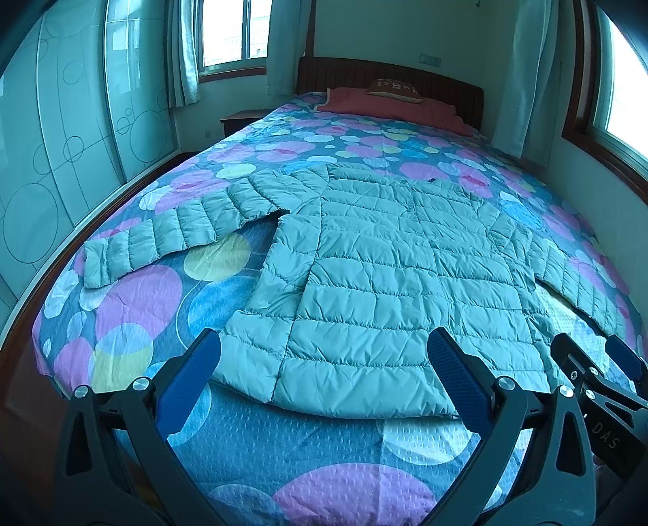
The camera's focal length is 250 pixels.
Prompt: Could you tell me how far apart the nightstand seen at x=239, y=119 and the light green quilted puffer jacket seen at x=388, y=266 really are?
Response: The 3D distance between the nightstand seen at x=239, y=119 and the light green quilted puffer jacket seen at x=388, y=266 comes to 175.8cm.

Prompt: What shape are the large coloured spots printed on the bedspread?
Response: Round, like circles

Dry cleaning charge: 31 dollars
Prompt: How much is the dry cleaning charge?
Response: 31 dollars

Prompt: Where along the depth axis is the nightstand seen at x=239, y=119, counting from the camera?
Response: The nightstand seen at x=239, y=119 appears at a camera distance of 154.6cm.

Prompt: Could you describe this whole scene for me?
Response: A light teal quilted jacket is laid out on a bed with a colourful circle-patterned cover, with dark gripper jaws in the foreground. The bed has a dark wooden headboard and reddish-pink bedding at its head. Glossy panels with circles and lines stand on the left, and there are curtained windows at the back and on the right.

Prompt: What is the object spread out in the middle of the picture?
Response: It is a light teal quilted puffer jacket.

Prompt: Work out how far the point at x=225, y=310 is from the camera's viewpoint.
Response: The estimated depth of the point at x=225, y=310 from the camera is 27.7cm.

